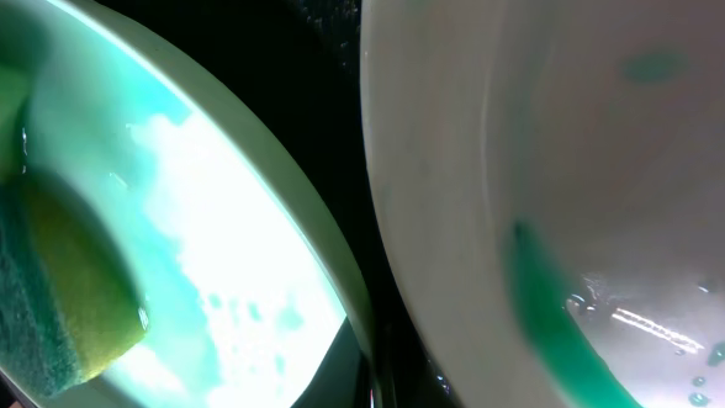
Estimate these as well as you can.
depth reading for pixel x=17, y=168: 125 millimeters.
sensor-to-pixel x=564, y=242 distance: 73 millimeters.
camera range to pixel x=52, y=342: 126 millimeters.
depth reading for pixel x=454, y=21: 66 millimeters.
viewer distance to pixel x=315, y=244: 84 millimeters.
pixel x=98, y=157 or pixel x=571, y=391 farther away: Pixel x=98, y=157.
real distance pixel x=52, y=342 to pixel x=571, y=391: 147 millimeters.
